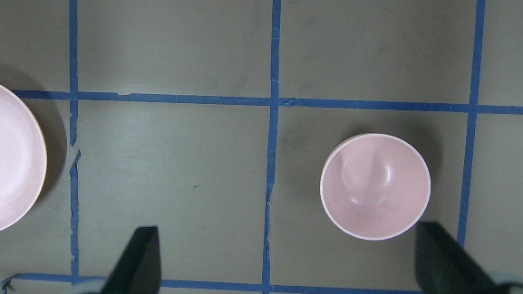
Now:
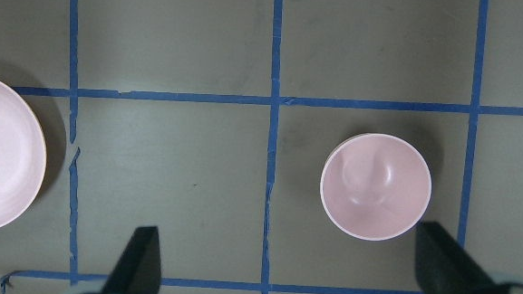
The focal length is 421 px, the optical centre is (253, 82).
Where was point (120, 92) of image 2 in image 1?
[120, 95]
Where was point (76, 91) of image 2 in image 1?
[76, 94]
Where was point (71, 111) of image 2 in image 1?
[71, 114]
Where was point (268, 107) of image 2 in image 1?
[268, 108]
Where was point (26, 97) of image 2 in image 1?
[27, 100]
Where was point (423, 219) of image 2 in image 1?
[423, 218]
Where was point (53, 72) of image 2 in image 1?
[53, 75]
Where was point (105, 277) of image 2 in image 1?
[105, 278]
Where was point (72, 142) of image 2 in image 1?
[72, 144]
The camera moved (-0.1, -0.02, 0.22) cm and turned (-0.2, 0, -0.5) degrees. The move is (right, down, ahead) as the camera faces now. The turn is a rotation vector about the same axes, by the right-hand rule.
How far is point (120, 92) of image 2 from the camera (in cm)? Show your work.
Match in image 1: (120, 95)
Lens distortion: small
Without the rotation = (120, 95) rotated by (0.2, 0, 0.5) degrees = (120, 92)
Parallax in x = 120 − 120 = 0 px, too small to triangulate
Estimated depth ≈ 50.9 cm
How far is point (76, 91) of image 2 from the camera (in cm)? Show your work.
Match in image 1: (76, 94)
Lens distortion: small
Without the rotation = (76, 94) rotated by (0.2, 0, 0.5) degrees = (76, 91)
Parallax in x = 76 − 76 = 0 px, too small to triangulate
Estimated depth ≈ 51.0 cm
